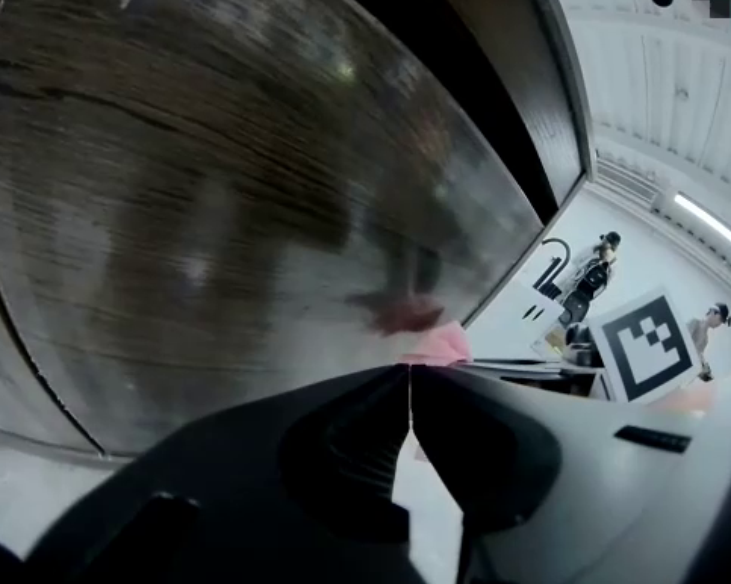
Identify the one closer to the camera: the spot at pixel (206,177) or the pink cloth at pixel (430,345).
the spot at pixel (206,177)
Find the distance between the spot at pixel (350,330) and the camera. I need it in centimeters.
16.3 cm
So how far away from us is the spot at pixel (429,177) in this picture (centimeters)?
10.1 cm
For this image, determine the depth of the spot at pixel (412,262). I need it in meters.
0.140 m
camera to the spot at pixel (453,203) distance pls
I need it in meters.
0.119 m
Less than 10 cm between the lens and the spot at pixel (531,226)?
nope
